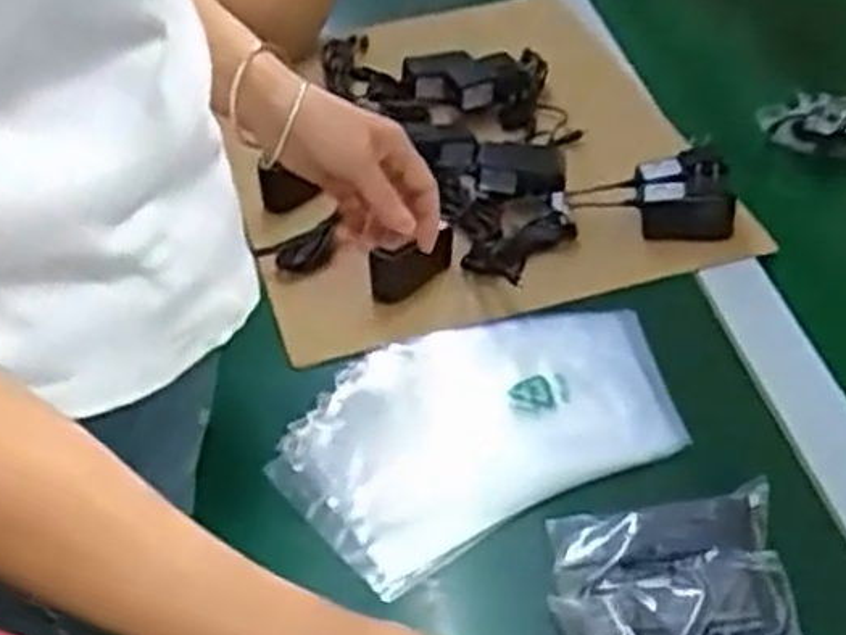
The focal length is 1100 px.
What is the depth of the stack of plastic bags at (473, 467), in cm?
75.8
